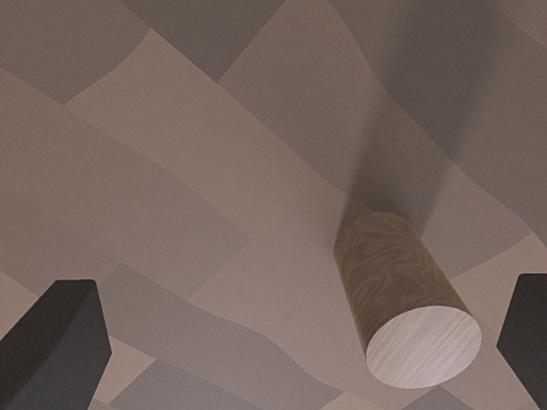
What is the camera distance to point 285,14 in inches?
5.22

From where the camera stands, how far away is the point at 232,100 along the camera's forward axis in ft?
0.475

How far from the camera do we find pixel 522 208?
173 millimetres

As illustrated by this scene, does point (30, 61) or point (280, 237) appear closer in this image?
point (30, 61)

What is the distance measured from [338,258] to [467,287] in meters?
0.071

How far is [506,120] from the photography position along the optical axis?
15.4cm

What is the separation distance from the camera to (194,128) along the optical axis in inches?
5.86

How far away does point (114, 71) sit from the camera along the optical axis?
138mm

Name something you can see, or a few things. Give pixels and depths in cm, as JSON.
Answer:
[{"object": "cylinder", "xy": [402, 304], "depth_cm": 12.3}]

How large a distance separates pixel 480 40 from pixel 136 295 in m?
0.170

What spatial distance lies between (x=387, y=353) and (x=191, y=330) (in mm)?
101

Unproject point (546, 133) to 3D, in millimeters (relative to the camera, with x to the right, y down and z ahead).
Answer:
(105, -27, 157)

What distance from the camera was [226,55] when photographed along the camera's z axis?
0.451ft

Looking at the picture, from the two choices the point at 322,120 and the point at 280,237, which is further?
the point at 280,237

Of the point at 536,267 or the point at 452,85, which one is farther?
the point at 536,267

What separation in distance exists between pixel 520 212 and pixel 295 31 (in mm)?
121

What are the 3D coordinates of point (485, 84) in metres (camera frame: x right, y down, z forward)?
(0.076, -0.043, 0.147)

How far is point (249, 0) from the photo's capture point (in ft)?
0.427
